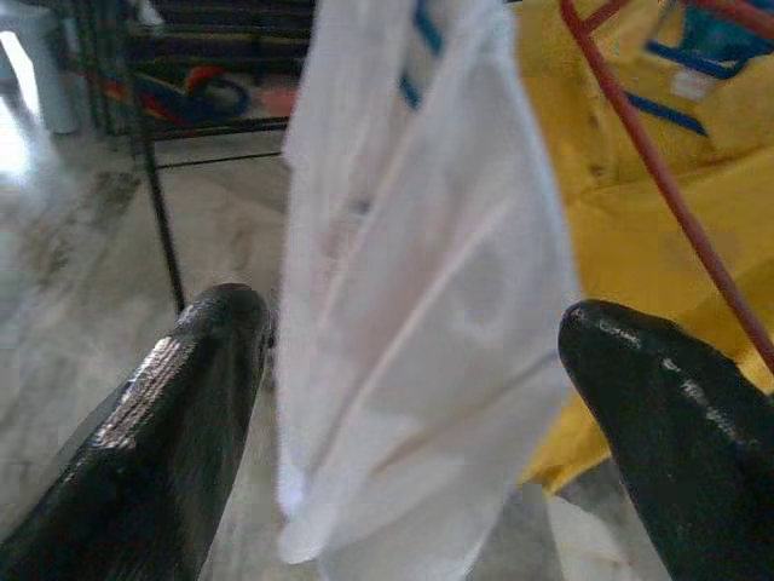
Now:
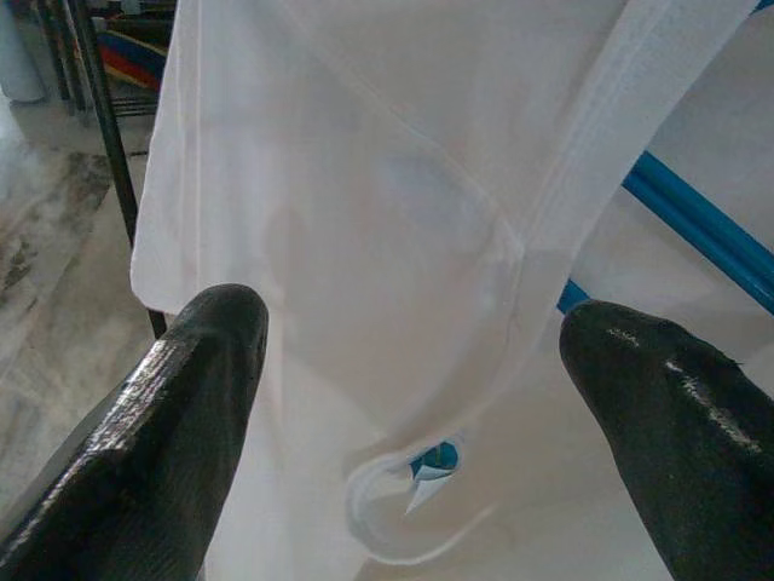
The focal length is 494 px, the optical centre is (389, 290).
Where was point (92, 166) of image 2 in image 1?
[118, 181]
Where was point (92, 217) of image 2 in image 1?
[118, 220]
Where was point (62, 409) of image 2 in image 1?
[95, 366]
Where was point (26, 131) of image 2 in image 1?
[63, 156]
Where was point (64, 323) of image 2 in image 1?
[96, 301]
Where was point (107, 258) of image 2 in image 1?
[131, 251]
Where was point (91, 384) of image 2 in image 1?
[119, 347]
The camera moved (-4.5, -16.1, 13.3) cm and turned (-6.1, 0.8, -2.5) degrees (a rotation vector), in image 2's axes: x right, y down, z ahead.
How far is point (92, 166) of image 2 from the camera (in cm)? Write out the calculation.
Same point in image 1: (118, 181)
Lens distortion: small
With the camera's turn undone = (118, 181) rotated by (6.1, -0.8, 2.5) degrees = (107, 111)
Disparity in y = 111 − 166 = -55 px
Pixels from centre = 111 − 290 = -179 px
Depth = (focal length × move down − pixels from centre × move ahead) / disparity = (494 × (-16.1) − (-179) × 13.3) / (-55) = (-7953.4 − (-2380.7)) / (-55) = -5572.7 / (-55) = 101.3 cm
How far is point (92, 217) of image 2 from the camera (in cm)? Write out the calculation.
Same point in image 1: (118, 220)
Lens distortion: small
With the camera's turn undone = (118, 220) rotated by (6.1, -0.8, 2.5) degrees = (107, 152)
Disparity in y = 152 − 217 = -65 px
Pixels from centre = 152 − 290 = -138 px
Depth = (focal length × move down − pixels from centre × move ahead) / disparity = (494 × (-16.1) − (-138) × 13.3) / (-65) = (-7953.4 − (-1835.4)) / (-65) = -6118 / (-65) = 94.1 cm
